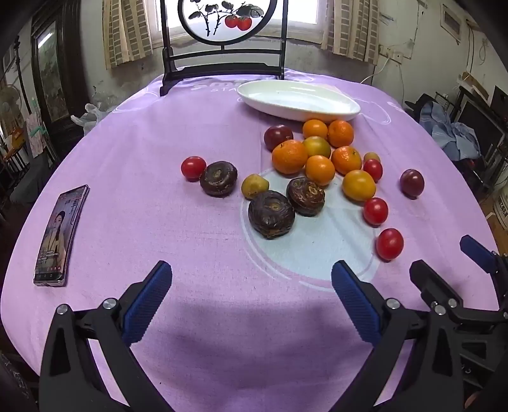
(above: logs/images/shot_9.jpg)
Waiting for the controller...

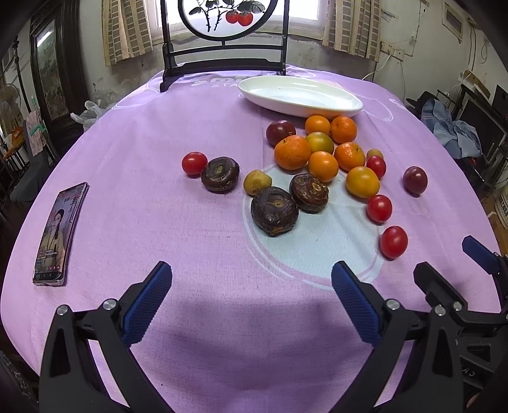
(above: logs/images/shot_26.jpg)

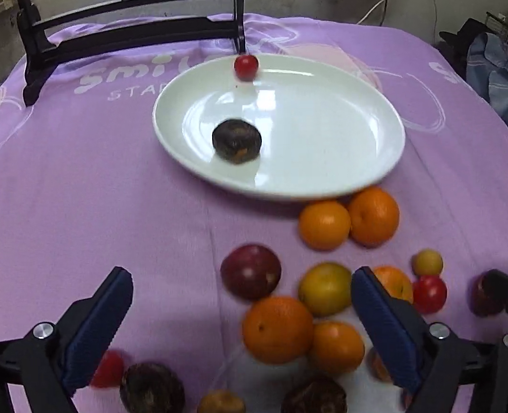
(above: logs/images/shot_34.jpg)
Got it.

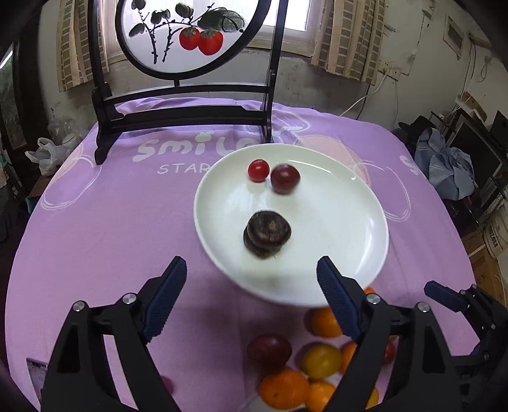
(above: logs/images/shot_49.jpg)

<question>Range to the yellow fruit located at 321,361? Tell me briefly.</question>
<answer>0.124 m or so.</answer>
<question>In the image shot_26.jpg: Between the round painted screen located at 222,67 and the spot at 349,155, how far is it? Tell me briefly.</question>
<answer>roughly 0.472 m</answer>
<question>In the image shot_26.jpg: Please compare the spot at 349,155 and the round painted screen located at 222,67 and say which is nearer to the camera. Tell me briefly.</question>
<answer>The spot at 349,155, it seems.</answer>
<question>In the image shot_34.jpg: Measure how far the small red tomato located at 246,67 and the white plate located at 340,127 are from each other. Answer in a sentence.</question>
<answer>I'd say 0.138 m.</answer>
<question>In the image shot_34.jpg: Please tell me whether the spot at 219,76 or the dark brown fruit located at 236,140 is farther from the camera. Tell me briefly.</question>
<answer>the spot at 219,76</answer>
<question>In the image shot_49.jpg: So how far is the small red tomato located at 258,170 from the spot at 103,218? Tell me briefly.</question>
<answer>0.238 m</answer>
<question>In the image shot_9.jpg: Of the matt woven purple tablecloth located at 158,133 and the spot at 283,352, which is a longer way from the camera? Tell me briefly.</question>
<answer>the matt woven purple tablecloth located at 158,133</answer>
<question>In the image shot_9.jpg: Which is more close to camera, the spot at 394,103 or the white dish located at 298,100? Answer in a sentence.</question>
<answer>The white dish located at 298,100 is nearer the lens.</answer>
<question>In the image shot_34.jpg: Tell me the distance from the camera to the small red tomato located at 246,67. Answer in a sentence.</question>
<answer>It's 0.331 m away.</answer>
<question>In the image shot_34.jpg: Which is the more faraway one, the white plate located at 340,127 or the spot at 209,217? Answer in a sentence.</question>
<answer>The white plate located at 340,127 is further.</answer>
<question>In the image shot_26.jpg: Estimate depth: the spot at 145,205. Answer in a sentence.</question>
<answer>I'd say 0.196 m.</answer>
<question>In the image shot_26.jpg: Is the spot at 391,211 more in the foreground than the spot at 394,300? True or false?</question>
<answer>false</answer>
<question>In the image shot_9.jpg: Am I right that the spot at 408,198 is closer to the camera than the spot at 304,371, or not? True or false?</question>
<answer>false</answer>
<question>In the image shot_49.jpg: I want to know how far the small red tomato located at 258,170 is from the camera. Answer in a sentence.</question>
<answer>The small red tomato located at 258,170 sits about 0.270 m away.</answer>
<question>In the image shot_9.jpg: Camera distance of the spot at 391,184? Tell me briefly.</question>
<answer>0.233 m or so.</answer>
